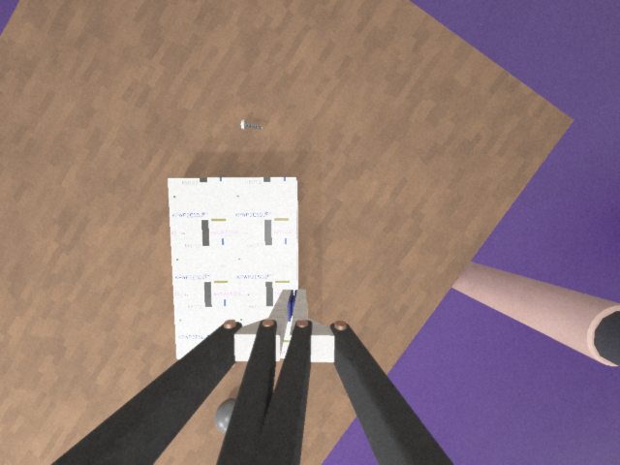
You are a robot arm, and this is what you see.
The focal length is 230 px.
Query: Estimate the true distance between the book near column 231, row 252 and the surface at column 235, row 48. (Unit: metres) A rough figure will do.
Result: It comes to 0.28 m.
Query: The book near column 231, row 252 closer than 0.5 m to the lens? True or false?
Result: true
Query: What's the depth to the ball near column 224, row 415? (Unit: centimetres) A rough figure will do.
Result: It's roughly 32 cm from the lens.
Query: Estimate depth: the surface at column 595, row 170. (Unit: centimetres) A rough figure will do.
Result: About 124 cm from the camera.
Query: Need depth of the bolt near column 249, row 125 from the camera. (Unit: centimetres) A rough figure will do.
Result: About 32 cm.
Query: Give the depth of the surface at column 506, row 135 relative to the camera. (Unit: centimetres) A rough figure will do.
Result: About 32 cm.
